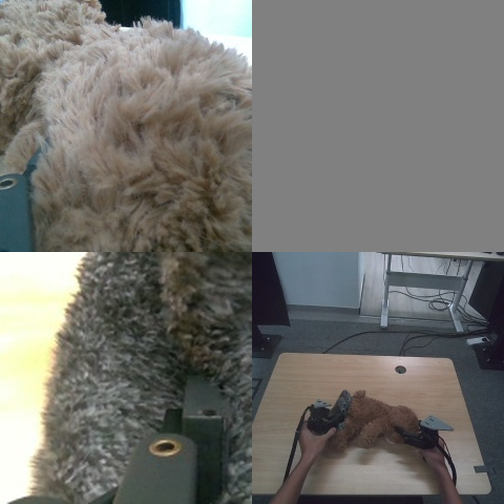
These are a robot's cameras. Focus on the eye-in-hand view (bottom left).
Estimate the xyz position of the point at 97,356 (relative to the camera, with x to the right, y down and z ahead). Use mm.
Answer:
(-8, -6, 122)

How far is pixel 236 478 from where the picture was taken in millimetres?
82

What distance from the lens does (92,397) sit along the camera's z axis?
0.12 meters

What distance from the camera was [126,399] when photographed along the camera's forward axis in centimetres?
11.2

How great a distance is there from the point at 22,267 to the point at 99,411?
0.345 ft

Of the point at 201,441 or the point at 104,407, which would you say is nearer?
the point at 201,441

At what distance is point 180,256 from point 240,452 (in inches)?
1.97

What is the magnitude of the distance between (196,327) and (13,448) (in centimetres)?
8.6

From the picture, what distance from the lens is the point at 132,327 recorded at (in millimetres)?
115

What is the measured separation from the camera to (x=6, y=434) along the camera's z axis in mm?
151

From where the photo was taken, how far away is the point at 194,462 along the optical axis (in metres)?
0.07

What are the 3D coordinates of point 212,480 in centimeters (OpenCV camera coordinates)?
(1.9, 2.3, 8.2)

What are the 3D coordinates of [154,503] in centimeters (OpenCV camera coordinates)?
(0.5, 2.0, 6.2)

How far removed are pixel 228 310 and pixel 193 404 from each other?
26 millimetres

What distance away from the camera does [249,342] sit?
0.09 metres

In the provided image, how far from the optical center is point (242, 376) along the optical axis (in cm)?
9.1

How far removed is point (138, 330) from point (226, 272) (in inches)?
1.29

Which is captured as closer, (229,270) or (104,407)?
(229,270)

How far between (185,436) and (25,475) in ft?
0.26

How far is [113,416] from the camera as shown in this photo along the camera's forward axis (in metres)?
0.11
